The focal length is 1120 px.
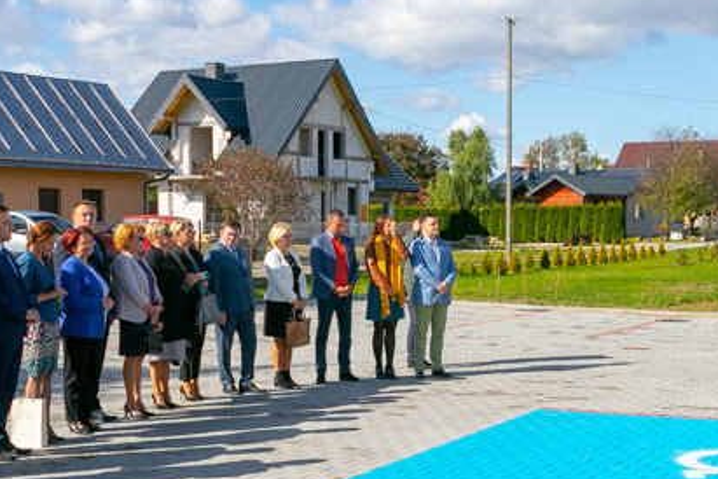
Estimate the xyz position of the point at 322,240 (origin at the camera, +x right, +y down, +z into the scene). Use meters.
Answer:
(-0.41, 0.01, 12.69)

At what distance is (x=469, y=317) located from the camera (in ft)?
74.9

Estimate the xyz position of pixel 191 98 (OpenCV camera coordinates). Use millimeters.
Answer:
(-7224, -6050, 49043)

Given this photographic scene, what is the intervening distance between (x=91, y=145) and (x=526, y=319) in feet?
59.0

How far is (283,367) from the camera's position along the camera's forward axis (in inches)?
492

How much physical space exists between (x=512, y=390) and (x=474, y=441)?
10.5ft

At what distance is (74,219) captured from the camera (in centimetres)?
956

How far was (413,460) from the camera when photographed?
8.61 m

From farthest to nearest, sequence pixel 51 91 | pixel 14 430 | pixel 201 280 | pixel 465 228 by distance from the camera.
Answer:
1. pixel 465 228
2. pixel 51 91
3. pixel 201 280
4. pixel 14 430

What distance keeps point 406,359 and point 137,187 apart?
76.3ft

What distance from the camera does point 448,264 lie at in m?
13.5

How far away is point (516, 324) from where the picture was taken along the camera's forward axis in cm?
2113

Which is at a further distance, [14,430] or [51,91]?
[51,91]

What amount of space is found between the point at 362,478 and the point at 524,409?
3498 millimetres

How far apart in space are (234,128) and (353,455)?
4107 cm

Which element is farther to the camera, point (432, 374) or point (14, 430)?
point (432, 374)

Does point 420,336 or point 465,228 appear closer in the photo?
point 420,336

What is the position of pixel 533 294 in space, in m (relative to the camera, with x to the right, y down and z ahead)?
(4.55, 1.44, 28.89)

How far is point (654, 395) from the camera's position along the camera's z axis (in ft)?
39.5

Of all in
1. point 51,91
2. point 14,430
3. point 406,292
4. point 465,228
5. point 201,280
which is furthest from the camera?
point 465,228

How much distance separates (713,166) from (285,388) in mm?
62450

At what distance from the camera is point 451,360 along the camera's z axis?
604 inches

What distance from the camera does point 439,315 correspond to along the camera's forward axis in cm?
1347
